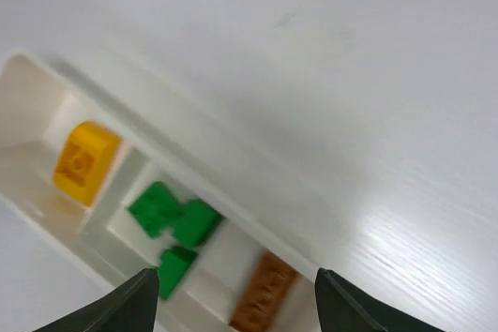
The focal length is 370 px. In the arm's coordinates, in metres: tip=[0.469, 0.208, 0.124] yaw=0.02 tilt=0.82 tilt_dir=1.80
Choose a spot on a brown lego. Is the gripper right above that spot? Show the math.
Brown lego: pixel (272, 279)
Going straight down, the gripper lands at: (266, 248)
Offset right in the image ~ -0.002 m
Offset up in the image ~ -0.028 m
Image right, in the arm's axes = (cos(yaw), sin(yaw)) = (cos(0.02), sin(0.02)) = (1.000, 0.020)
Image up, in the arm's axes = (-sin(yaw), cos(yaw)) = (-0.020, 1.000)
Move = offset right * image right + offset up * image up = -0.002 * (1.000, 0.020) + (-0.028) * (-0.020, 1.000) = (-0.001, -0.028) m
Goal = tip + move = (0.469, 0.208) + (-0.001, -0.028) = (0.468, 0.180) m
Distance to move = sqrt((-0.001)**2 + (-0.028)**2) = 0.028 m
Lined up (within 0.02 m)? 0.028 >= 0.02, so no
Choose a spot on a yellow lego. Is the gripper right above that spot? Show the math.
Yellow lego: pixel (84, 160)
Going straight down, the gripper lands at: (266, 248)
Offset right in the image ~ -0.145 m
Offset up in the image ~ 0.061 m
Image right, in the arm's axes = (cos(yaw), sin(yaw)) = (cos(0.02), sin(0.02)) = (1.000, 0.020)
Image up, in the arm's axes = (-sin(yaw), cos(yaw)) = (-0.020, 1.000)
Move = offset right * image right + offset up * image up = -0.145 * (1.000, 0.020) + 0.061 * (-0.020, 1.000) = (-0.146, 0.058) m
Goal = tip + move = (0.469, 0.208) + (-0.146, 0.058) = (0.323, 0.266) m
Distance to move = sqrt((-0.146)**2 + 0.058**2) = 0.157 m
Lined up (within 0.02 m)? 0.157 >= 0.02, so no
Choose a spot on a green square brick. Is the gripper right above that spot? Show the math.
Green square brick: pixel (176, 259)
Going straight down, the gripper lands at: (266, 248)
Offset right in the image ~ -0.066 m
Offset up in the image ~ -0.012 m
Image right, in the arm's axes = (cos(yaw), sin(yaw)) = (cos(0.02), sin(0.02)) = (1.000, 0.020)
Image up, in the arm's axes = (-sin(yaw), cos(yaw)) = (-0.020, 1.000)
Move = offset right * image right + offset up * image up = -0.066 * (1.000, 0.020) + (-0.012) * (-0.020, 1.000) = (-0.066, -0.013) m
Goal = tip + move = (0.469, 0.208) + (-0.066, -0.013) = (0.403, 0.195) m
Distance to move = sqrt((-0.066)**2 + (-0.013)**2) = 0.067 m
Lined up (within 0.02 m)? 0.067 >= 0.02, so no
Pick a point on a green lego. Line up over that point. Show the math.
Green lego: pixel (156, 208)
Going straight down, the gripper lands at: (266, 248)
Offset right in the image ~ -0.086 m
Offset up in the image ~ 0.025 m
Image right, in the arm's axes = (cos(yaw), sin(yaw)) = (cos(0.02), sin(0.02)) = (1.000, 0.020)
Image up, in the arm's axes = (-sin(yaw), cos(yaw)) = (-0.020, 1.000)
Move = offset right * image right + offset up * image up = -0.086 * (1.000, 0.020) + 0.025 * (-0.020, 1.000) = (-0.086, 0.023) m
Goal = tip + move = (0.469, 0.208) + (-0.086, 0.023) = (0.383, 0.231) m
Distance to move = sqrt((-0.086)**2 + 0.023**2) = 0.089 m
Lined up already (within 0.02 m)? 0.089 >= 0.02, so no
